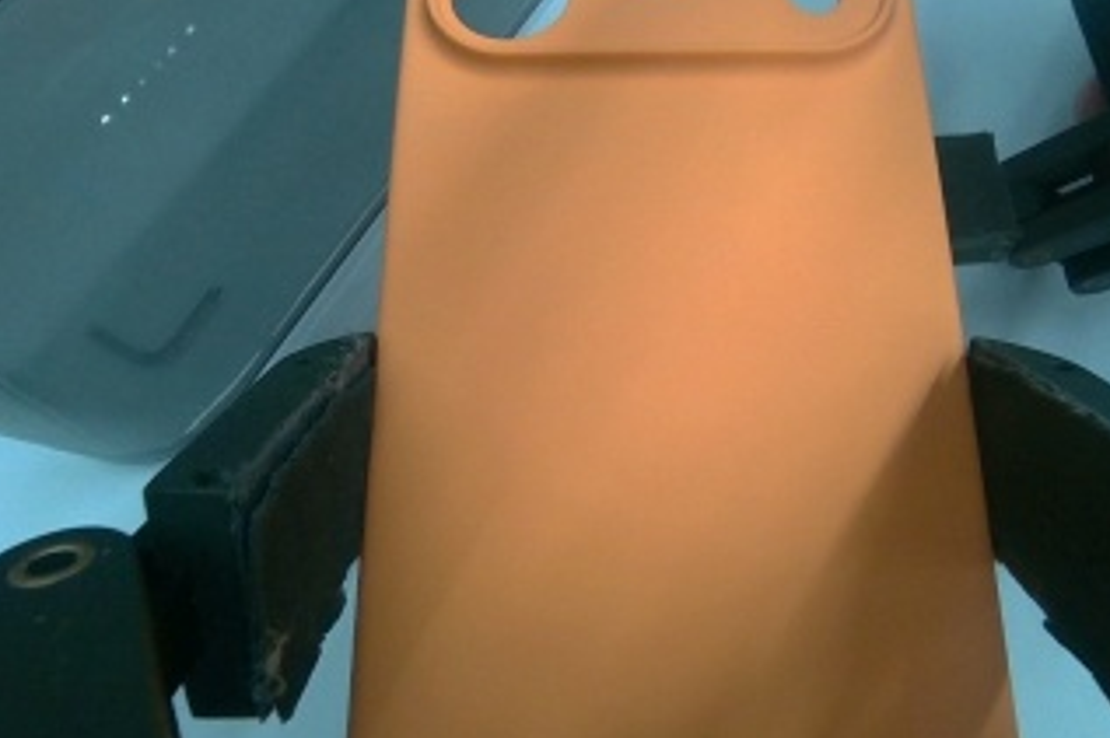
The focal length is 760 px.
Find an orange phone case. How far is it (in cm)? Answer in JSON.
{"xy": [677, 568], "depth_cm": 8.5}
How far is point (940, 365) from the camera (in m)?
0.092
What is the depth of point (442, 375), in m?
0.090
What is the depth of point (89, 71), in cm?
18.2
